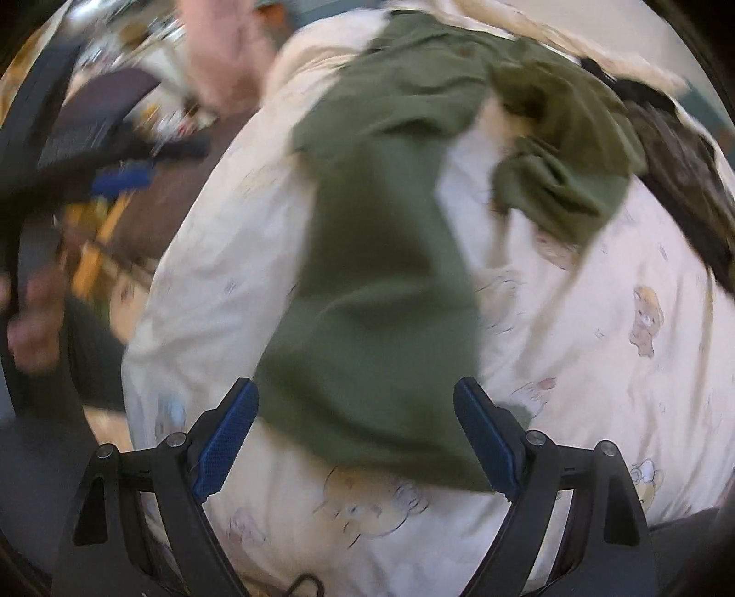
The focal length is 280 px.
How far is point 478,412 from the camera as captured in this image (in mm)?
86

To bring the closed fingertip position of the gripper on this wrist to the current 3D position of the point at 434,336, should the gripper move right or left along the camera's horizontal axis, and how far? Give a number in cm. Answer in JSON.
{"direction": "right", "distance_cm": 4.4}

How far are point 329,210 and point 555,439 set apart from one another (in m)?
0.226

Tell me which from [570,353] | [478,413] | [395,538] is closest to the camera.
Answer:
[478,413]

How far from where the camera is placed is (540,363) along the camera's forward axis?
0.157 meters

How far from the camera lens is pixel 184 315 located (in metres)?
0.212

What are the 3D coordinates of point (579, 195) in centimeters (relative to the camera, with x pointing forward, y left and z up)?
(16.4, -18.1, 9.0)

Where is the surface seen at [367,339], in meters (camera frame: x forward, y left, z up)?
(0.163, -0.006, -0.019)

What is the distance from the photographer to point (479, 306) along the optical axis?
17.5 cm

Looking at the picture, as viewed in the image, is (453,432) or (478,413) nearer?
(478,413)

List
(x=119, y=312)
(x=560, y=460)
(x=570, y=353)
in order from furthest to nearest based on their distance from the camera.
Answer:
(x=119, y=312)
(x=570, y=353)
(x=560, y=460)

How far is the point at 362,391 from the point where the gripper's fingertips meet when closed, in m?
0.025

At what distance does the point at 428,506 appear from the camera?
0.420ft

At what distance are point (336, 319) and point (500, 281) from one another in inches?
4.64

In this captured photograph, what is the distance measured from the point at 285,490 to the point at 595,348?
0.233 metres

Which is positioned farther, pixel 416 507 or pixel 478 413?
pixel 416 507

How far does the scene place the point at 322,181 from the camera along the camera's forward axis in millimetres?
217

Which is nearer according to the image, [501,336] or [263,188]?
[501,336]

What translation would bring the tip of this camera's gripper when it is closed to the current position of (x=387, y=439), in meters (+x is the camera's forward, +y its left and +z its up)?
(0.011, -0.015, -0.036)

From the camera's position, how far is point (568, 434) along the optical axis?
13.0 centimetres

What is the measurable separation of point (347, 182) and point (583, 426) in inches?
9.70

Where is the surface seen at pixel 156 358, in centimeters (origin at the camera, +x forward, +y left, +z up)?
(20.2, 17.9, -4.7)

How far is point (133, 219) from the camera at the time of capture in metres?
0.410

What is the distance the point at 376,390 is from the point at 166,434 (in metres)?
0.173

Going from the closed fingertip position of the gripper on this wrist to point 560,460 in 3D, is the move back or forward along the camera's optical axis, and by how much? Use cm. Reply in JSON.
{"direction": "back", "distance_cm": 7.5}

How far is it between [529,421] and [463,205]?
18.1 cm

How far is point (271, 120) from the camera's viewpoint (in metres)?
0.302
